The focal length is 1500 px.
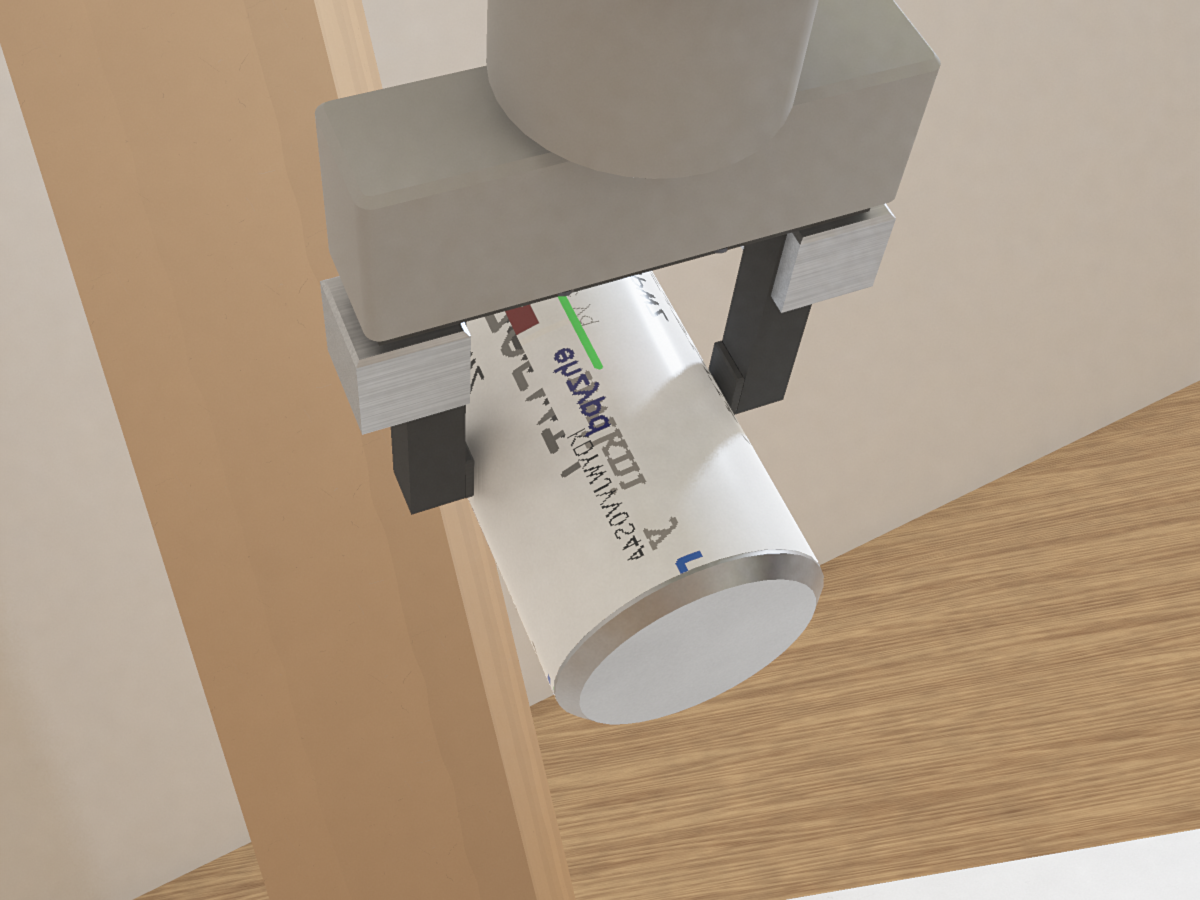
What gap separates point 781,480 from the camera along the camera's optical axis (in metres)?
3.05

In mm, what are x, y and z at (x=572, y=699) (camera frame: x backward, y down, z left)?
(-328, 55, 6)

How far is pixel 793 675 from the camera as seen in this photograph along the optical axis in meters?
2.71

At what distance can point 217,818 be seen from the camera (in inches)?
98.36

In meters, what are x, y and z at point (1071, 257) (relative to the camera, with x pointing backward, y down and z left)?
(-3.406, -0.437, -1.072)

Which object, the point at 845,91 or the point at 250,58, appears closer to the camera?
the point at 845,91

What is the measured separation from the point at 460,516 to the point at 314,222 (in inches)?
10.79

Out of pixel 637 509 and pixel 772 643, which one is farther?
pixel 772 643

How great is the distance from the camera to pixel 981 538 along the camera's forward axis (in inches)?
122.42

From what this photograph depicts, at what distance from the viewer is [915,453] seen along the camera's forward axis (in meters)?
3.24

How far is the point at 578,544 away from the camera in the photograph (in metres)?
0.32

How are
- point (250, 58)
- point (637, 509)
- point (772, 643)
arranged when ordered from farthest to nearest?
point (250, 58) > point (772, 643) > point (637, 509)

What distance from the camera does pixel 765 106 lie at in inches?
9.77

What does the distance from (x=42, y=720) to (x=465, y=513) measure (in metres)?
1.38

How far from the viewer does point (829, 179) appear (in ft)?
0.96

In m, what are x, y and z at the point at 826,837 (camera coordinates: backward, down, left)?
(-2.226, 0.576, -0.337)

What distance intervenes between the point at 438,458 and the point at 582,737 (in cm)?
237.7

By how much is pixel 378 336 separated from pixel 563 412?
6.5 cm

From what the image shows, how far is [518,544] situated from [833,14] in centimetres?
13.0

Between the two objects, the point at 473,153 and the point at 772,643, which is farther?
the point at 772,643

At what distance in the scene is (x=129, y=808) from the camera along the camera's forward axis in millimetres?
2413

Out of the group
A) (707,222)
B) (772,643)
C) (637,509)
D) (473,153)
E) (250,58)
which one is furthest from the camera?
(250,58)

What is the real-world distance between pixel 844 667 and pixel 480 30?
1.29 meters
